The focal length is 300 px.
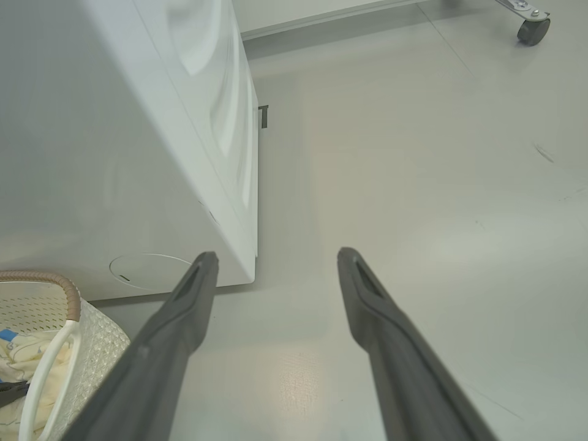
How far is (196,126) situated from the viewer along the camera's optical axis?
0.246m

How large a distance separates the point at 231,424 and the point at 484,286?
33.3 cm

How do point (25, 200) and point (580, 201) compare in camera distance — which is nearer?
point (25, 200)

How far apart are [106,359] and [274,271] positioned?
0.220 metres

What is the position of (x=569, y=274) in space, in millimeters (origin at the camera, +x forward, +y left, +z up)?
(364, -325, -64)

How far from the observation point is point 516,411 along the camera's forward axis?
0.300m

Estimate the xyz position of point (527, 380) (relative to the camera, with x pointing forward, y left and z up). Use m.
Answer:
(0.313, -0.238, -0.164)

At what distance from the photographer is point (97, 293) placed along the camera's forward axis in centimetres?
38.1

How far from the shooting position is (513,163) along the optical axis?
46.7 centimetres

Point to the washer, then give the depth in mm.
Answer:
[102,154], 195 mm

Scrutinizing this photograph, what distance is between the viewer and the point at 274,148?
1.868ft

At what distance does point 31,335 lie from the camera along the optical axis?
0.354m

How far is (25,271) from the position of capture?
12.63 inches

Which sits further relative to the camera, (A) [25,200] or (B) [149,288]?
(B) [149,288]

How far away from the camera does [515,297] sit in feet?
1.182

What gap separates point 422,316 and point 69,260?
1.308 ft

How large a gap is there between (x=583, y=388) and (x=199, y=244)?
40.9 centimetres
